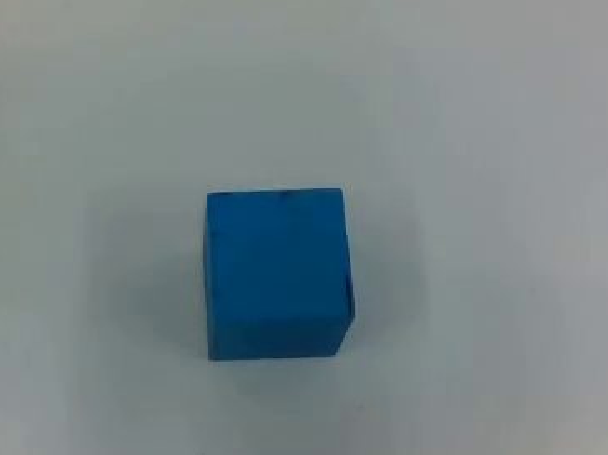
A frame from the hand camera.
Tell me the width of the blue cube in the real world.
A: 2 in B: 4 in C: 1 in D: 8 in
A: 2 in
